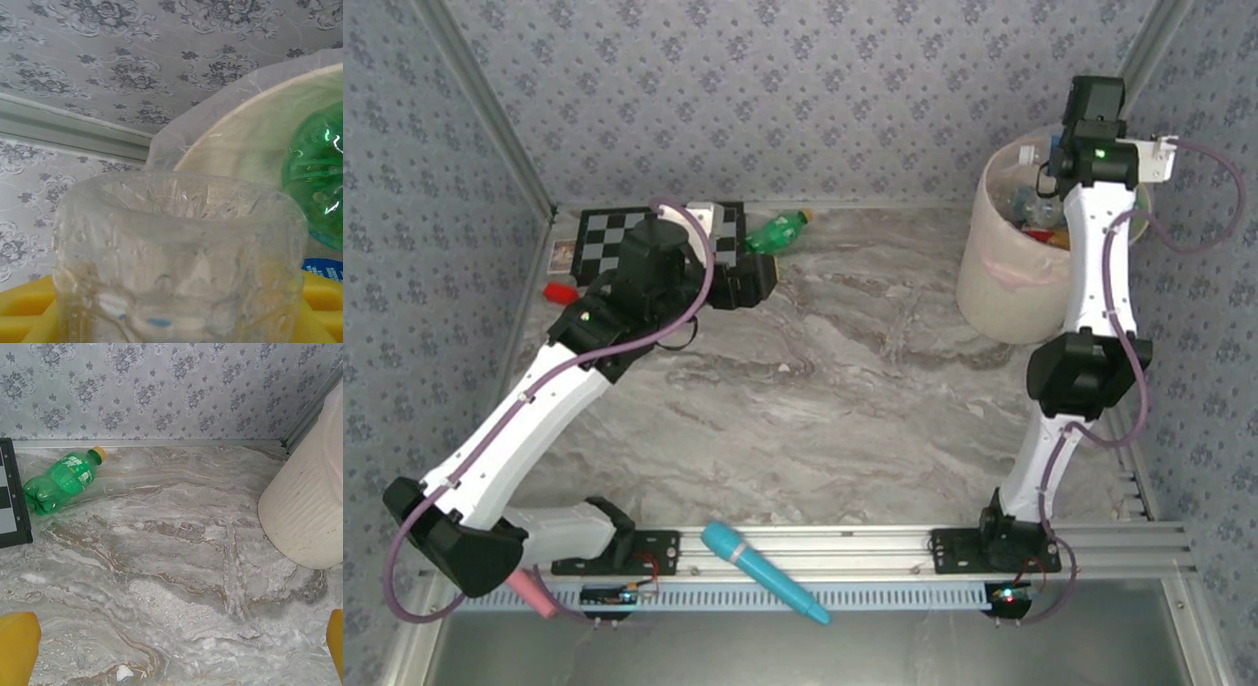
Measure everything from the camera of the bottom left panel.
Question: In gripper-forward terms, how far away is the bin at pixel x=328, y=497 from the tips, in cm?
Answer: 36.0 cm in the pointing direction.

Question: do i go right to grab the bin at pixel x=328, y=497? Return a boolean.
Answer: True

